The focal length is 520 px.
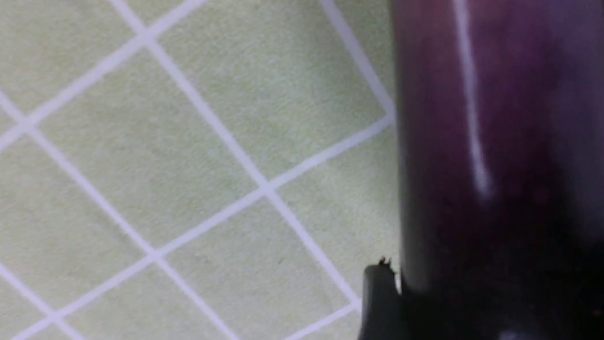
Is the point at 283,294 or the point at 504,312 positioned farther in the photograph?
the point at 283,294

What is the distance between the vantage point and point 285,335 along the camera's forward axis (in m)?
0.165

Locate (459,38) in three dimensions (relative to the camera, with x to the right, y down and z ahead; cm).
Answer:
(2.2, -1.8, 7.2)

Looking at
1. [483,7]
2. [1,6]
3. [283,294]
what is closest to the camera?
[483,7]

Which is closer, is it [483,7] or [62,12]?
[483,7]

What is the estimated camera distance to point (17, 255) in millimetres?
148

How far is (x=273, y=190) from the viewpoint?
0.464ft

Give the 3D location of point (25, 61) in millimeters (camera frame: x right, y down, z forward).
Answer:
(-65, -26, 123)

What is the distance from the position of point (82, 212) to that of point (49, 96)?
1.32 inches

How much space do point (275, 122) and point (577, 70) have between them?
0.244 feet

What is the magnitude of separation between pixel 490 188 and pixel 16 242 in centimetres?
13.0

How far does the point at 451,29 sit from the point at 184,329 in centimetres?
12.7

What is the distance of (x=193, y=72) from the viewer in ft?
0.413

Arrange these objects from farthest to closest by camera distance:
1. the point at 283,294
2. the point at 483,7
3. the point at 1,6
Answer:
the point at 283,294 > the point at 1,6 > the point at 483,7

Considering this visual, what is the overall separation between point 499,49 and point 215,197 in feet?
0.295

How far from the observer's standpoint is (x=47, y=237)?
0.145 m

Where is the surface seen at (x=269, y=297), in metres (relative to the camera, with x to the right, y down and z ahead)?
(-0.010, 0.039, 0.158)

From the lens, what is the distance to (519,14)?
7.1cm

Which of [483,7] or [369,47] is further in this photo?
[369,47]

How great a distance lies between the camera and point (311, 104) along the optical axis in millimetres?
131

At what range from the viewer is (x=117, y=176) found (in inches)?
5.42

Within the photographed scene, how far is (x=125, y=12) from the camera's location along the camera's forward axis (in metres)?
0.119
